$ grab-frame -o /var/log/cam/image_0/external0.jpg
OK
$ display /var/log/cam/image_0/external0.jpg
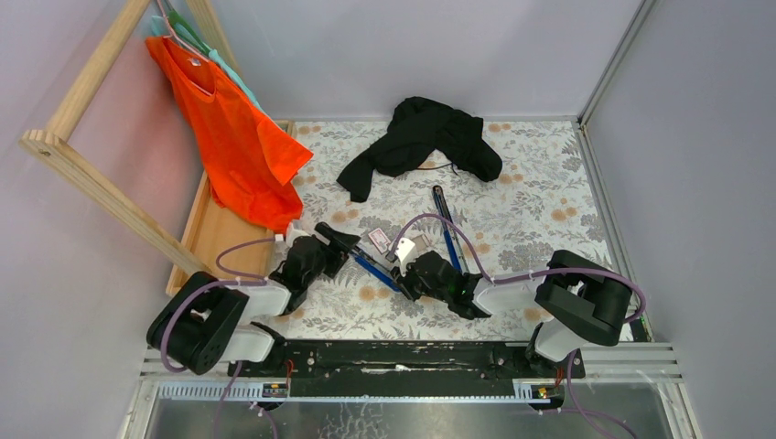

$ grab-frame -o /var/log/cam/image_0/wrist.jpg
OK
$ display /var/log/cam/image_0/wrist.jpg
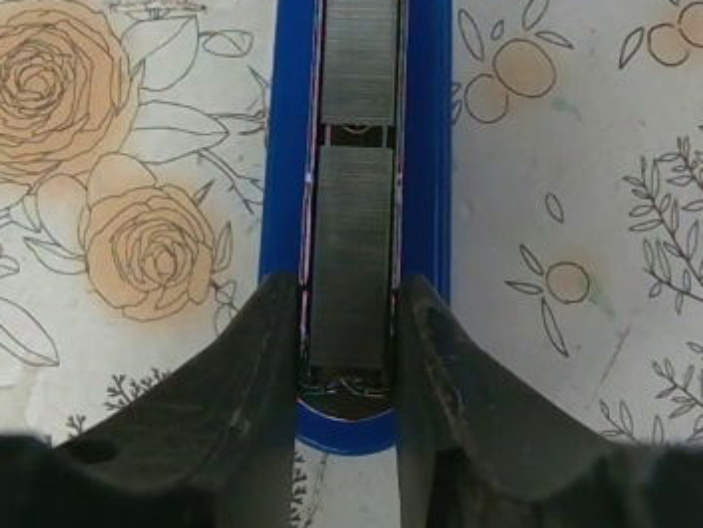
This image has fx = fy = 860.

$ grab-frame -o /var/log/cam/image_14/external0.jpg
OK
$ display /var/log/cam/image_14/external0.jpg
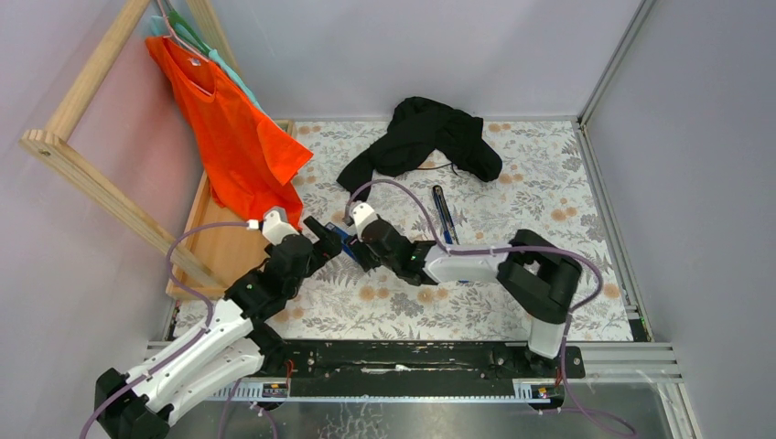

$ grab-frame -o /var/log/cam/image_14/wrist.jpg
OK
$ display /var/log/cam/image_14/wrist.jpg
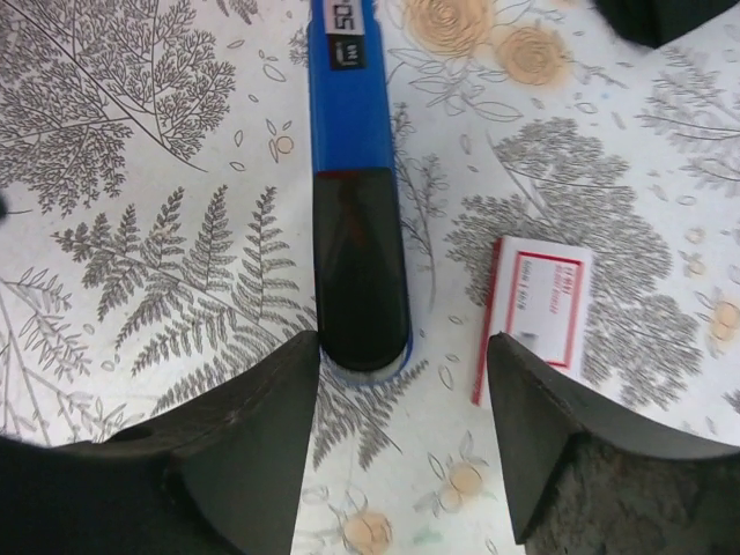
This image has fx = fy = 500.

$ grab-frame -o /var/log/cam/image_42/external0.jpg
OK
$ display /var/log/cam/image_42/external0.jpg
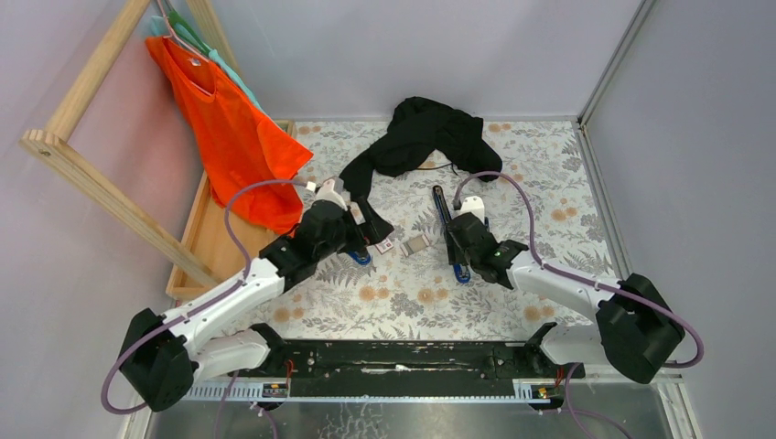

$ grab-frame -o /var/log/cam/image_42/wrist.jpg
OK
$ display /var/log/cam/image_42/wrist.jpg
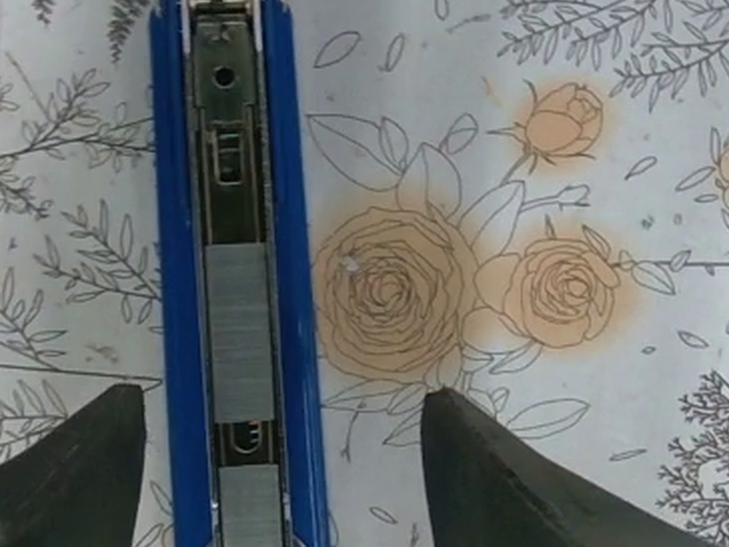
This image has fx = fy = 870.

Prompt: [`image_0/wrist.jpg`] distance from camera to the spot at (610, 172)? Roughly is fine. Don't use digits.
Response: seventeen centimetres

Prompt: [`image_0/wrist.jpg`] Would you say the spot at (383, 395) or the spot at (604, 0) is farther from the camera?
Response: the spot at (604, 0)

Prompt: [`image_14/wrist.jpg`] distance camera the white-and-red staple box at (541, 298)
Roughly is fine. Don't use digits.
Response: nineteen centimetres

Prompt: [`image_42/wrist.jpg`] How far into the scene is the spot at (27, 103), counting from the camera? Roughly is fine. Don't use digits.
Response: nineteen centimetres

